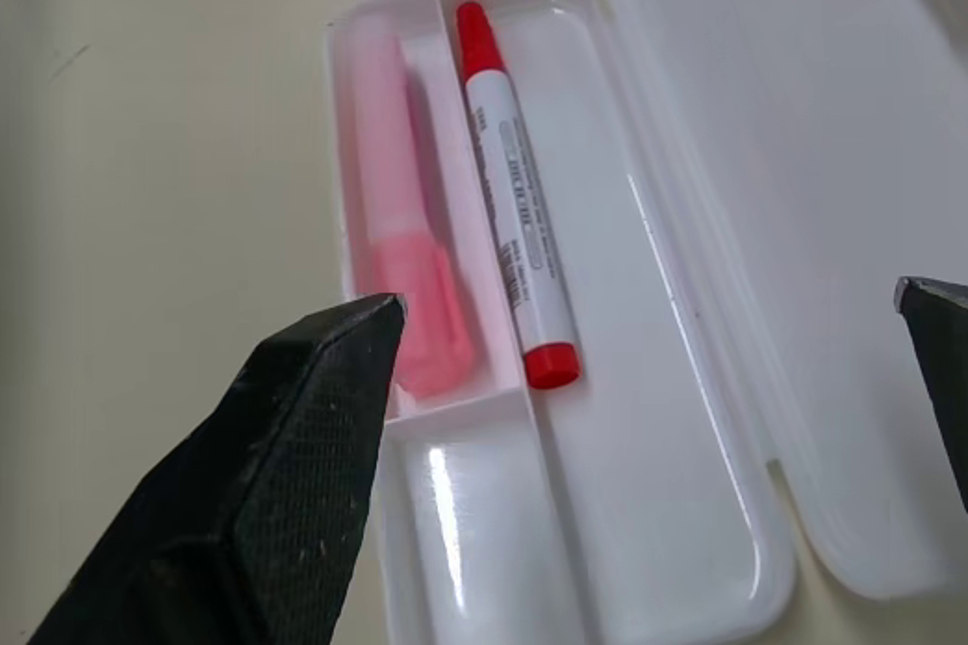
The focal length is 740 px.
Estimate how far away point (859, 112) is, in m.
0.16
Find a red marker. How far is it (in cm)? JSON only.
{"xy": [509, 188], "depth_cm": 20.9}
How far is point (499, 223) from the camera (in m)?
0.20
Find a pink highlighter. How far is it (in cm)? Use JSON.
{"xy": [401, 252], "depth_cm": 19.3}
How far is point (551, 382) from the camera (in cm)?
18.3
